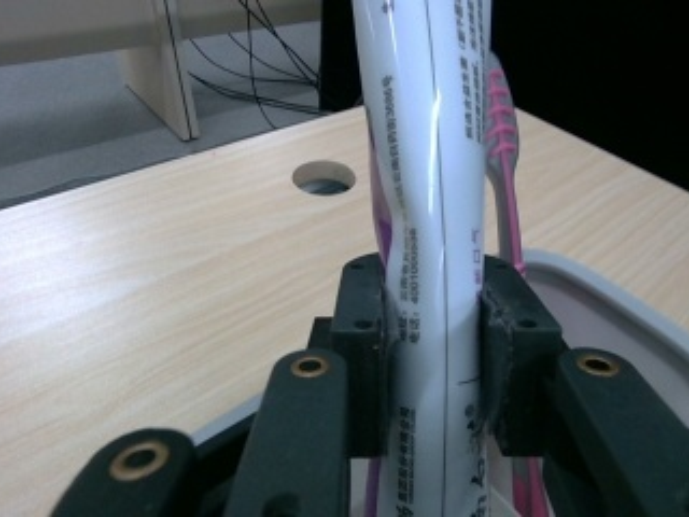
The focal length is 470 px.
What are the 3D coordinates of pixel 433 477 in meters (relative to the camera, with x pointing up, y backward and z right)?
(-0.040, -0.084, 0.016)

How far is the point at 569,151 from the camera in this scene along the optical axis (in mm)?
420

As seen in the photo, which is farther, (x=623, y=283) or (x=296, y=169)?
(x=296, y=169)

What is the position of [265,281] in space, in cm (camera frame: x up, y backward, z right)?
(-1.4, -28.7, -4.6)

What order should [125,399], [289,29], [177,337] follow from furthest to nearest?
[289,29] → [177,337] → [125,399]

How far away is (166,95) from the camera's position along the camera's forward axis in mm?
1621

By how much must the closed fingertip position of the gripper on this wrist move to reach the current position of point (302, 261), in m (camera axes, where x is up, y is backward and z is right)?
(0.005, -0.189, -0.046)

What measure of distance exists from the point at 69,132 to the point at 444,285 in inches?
75.37

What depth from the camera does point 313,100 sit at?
191.6 centimetres

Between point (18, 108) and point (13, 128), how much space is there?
0.149m

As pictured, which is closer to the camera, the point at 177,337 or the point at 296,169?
the point at 177,337

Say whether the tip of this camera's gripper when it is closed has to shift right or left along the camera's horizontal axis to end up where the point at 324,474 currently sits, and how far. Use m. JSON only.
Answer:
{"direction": "left", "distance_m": 0.022}

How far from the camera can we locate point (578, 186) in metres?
0.378

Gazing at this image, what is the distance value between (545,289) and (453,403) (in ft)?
0.244

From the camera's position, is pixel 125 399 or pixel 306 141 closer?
pixel 125 399

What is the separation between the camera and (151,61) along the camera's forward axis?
1.602 m

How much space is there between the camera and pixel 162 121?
1.775 metres

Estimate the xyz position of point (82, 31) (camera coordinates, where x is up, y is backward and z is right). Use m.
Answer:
(0.609, -1.314, -0.696)

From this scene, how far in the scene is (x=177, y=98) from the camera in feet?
5.169

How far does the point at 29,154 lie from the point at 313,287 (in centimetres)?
165.9

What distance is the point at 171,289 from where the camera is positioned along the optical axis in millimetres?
279

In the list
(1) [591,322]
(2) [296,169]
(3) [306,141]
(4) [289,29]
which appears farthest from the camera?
(4) [289,29]

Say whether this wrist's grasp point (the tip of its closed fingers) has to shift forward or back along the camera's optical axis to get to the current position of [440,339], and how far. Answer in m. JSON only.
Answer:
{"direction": "back", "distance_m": 0.029}

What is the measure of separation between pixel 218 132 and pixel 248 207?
1494mm

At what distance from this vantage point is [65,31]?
1291 mm

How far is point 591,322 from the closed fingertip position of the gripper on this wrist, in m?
0.060

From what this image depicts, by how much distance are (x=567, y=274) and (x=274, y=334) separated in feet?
0.541
